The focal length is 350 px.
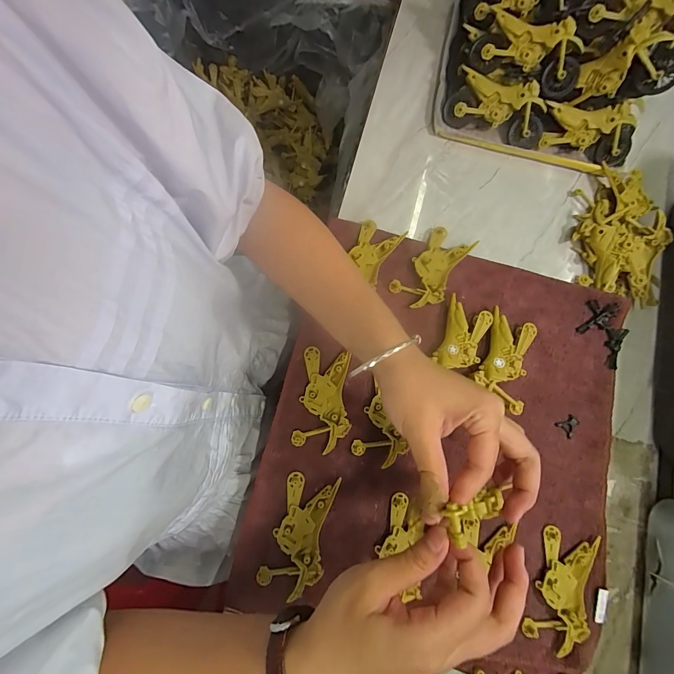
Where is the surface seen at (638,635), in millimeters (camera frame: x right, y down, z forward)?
(285, 283, 327)

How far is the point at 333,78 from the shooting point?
68.7cm

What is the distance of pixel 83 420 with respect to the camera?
0.178m

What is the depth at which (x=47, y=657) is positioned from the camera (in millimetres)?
198

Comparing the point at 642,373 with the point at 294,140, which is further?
the point at 294,140

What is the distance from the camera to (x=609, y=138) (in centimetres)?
41.0

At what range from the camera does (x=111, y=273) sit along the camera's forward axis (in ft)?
0.581

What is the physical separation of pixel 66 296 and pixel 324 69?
28.95 inches

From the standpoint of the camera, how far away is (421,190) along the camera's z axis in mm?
404

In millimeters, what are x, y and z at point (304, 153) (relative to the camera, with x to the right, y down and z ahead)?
(-70, -399, 750)

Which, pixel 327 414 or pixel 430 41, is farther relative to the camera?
pixel 430 41

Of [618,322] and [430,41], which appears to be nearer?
[618,322]

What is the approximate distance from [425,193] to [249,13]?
53.3 centimetres

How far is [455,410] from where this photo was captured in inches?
8.59

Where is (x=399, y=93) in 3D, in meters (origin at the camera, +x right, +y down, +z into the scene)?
(0.078, -0.304, 0.431)

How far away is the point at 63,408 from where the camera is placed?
170 mm

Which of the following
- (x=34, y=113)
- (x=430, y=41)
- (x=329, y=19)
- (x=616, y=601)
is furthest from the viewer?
(x=329, y=19)

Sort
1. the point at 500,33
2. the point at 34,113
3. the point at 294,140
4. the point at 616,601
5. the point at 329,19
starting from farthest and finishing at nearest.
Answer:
the point at 294,140 > the point at 329,19 > the point at 500,33 > the point at 616,601 > the point at 34,113

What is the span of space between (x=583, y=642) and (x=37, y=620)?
1.363 ft

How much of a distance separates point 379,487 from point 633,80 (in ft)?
1.612

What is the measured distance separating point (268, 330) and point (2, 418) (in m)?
0.271

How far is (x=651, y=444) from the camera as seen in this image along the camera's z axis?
1.202 feet

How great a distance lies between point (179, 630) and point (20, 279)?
270 mm
